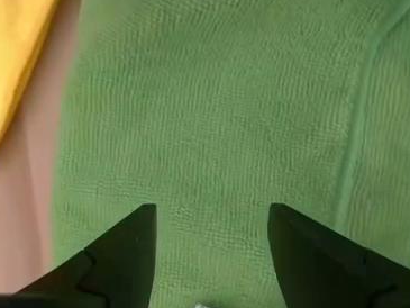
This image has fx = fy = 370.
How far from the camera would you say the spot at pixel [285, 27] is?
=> 0.162 m
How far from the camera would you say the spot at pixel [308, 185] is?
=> 0.164 m
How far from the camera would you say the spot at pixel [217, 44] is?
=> 0.164 m
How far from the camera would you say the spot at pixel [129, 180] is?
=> 0.168 m
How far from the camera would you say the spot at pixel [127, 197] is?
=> 0.169 m
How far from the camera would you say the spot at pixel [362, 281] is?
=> 0.065 m
